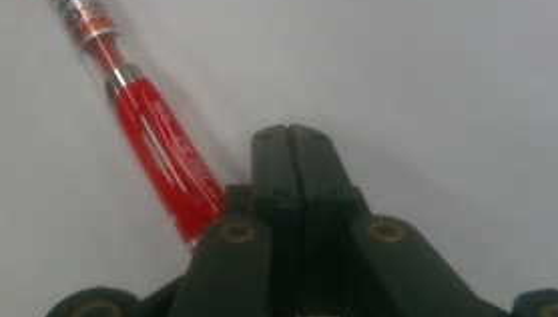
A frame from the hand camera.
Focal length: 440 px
Question: Camera-to-point x=504, y=125 range, in cm?
Answer: 11.9 centimetres

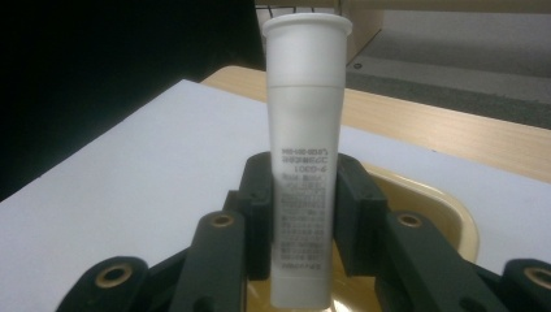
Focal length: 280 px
Question: Camera-to-point x=220, y=115 range, in cm?
Answer: 38.3 centimetres

